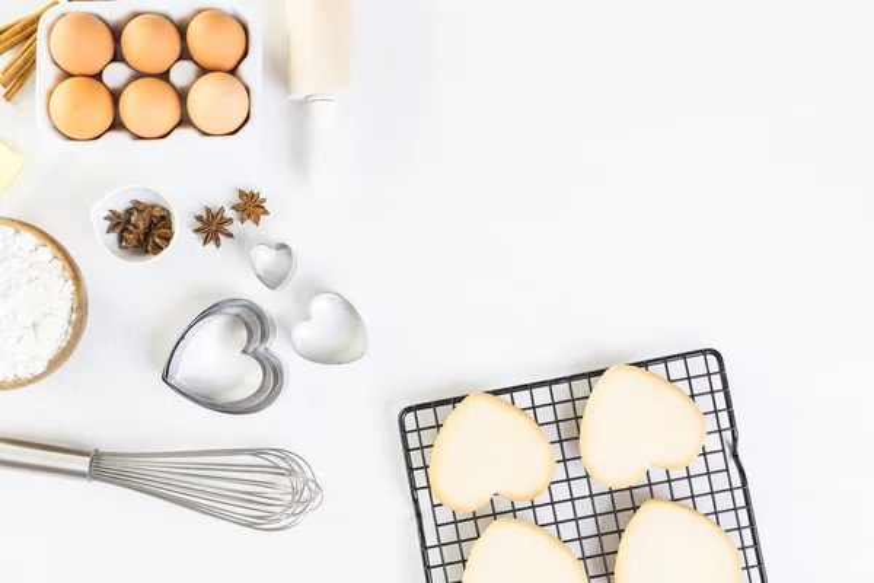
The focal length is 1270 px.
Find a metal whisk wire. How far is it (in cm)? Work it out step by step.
Position in the image: (219, 481)
Edge pixels: (91, 467), (321, 496)
Apparent size = sqrt((321 - 91)**2 + (496 - 467)**2) = 232 px
Physical size ~ 16.6 cm
Distance = focal length * physical size / apparent size = 1270 * 16.6 / 232 = 90.9 cm
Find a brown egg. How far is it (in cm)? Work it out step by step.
Position in the image: (80, 44)
Edge pixels: (51, 29), (111, 57)
Apparent size = sqrt((111 - 51)**2 + (57 - 29)**2) = 66 px
Physical size ~ 4.2 cm
Distance = focal length * physical size / apparent size = 1270 * 4.2 / 66 = 80.8 cm
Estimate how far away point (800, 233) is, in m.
0.918
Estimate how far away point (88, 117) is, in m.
0.811
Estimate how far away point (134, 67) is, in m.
0.824
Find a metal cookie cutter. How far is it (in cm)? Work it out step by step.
Position in the image: (251, 349)
Edge pixels: (188, 400), (274, 324)
Apparent size = sqrt((274 - 188)**2 + (400 - 324)**2) = 115 px
Physical size ~ 8.1 cm
Distance = focal length * physical size / apparent size = 1270 * 8.1 / 115 = 89.5 cm
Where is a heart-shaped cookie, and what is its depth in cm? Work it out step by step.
Position in the image: (490, 455)
Edge pixels: (428, 468), (548, 443)
Apparent size = sqrt((548 - 428)**2 + (468 - 443)**2) = 123 px
Physical size ~ 8.4 cm
Distance = focal length * physical size / apparent size = 1270 * 8.4 / 123 = 86.7 cm
